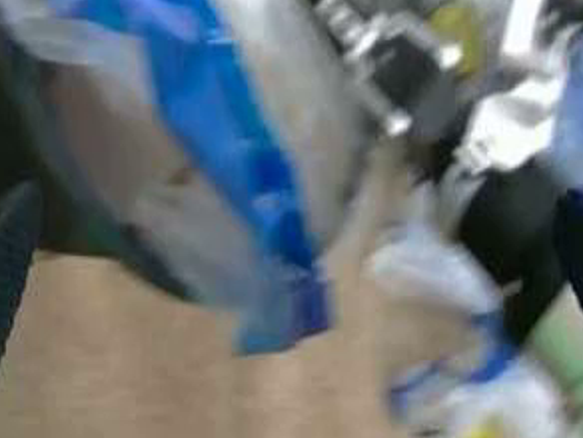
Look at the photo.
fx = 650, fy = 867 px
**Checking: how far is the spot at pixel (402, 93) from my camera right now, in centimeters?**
I'd estimate 31.5 cm.

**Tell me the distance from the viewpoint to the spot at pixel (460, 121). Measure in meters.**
Around 0.314 m.

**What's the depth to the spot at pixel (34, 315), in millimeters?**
Its depth is about 547 mm.

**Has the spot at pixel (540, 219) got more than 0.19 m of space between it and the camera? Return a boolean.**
True

